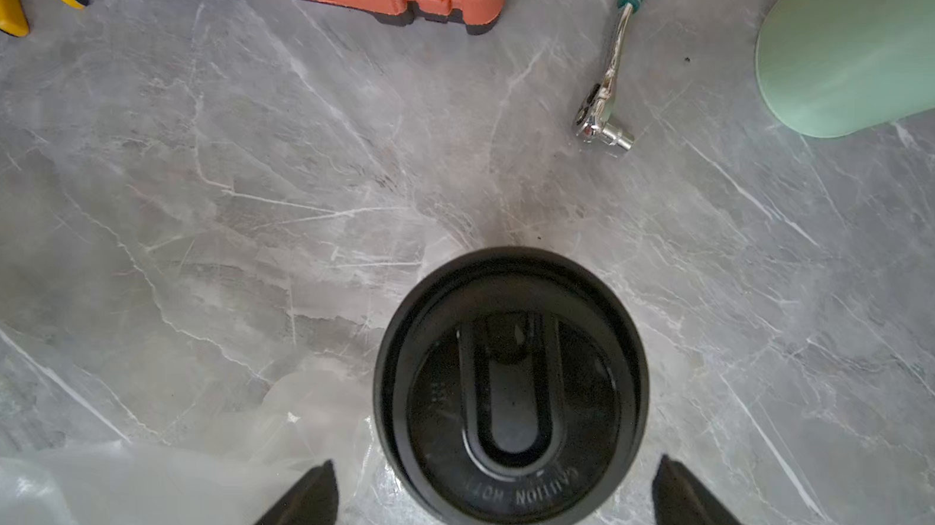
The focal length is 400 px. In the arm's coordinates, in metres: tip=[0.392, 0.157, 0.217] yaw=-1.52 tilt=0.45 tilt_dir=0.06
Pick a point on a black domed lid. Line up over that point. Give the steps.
Black domed lid: pixel (509, 375)
Where the gripper would land: (488, 450)
Gap right in the picture ≈ 0.006 m
Gap up in the picture ≈ 0.021 m
Picture right, in the arm's axes = (cos(yaw), sin(yaw)) = (cos(-1.52), sin(-1.52)) = (0.051, -0.999)
Picture up, in the arm's axes = (-sin(yaw), cos(yaw)) = (0.999, 0.051)
Move = gap right · picture right + gap up · picture up = 0.006 · (0.051, -0.999) + 0.021 · (0.999, 0.051) = (0.021, -0.005) m
Goal = tip + move = (0.392, 0.157) + (0.021, -0.005) = (0.413, 0.152) m
Distance to move = √(0.021² + (-0.005)²) = 0.022 m
Lined up to begin with (within 0.02 m)? 0.022 ≥ 0.02, so no
